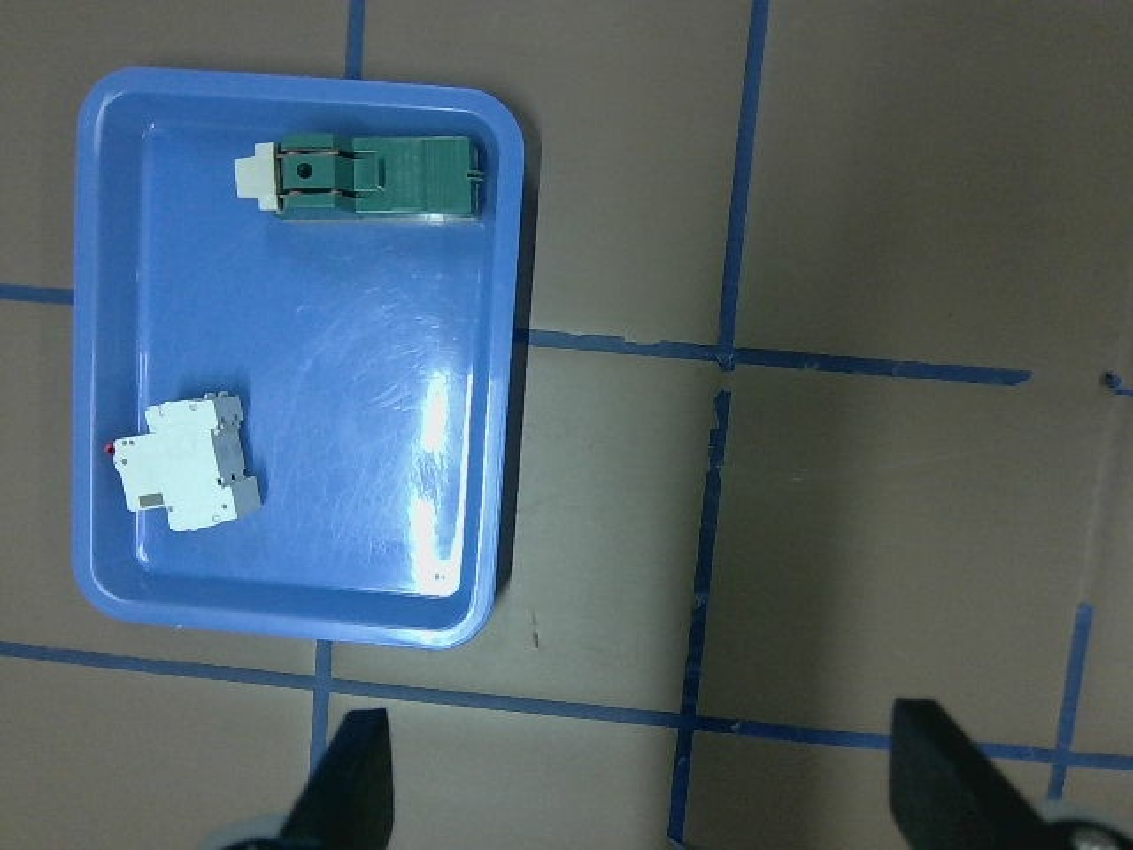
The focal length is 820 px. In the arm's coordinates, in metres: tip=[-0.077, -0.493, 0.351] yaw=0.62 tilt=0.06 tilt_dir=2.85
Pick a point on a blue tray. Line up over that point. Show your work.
Blue tray: at (360, 335)
Where the gripper would land: (616, 481)
Gap right in the image ≈ -0.159 m
Gap up in the image ≈ 0.094 m
Image right, in the arm's axes = (cos(yaw), sin(yaw)) = (cos(0.62), sin(0.62)) = (0.814, 0.581)
Image up, in the arm's axes = (-sin(yaw), cos(yaw)) = (-0.581, 0.814)
Move = gap right × image right + gap up × image up = -0.159 × (0.814, 0.581) + 0.094 × (-0.581, 0.814) = (-0.184, -0.016) m
New position = tip + move = (-0.077, -0.493) + (-0.184, -0.016) = (-0.261, -0.509) m
Distance to move = √((-0.184)² + (-0.016)²) = 0.185 m
Already lined up (within 0.02 m)? 0.185 ≥ 0.02, so no
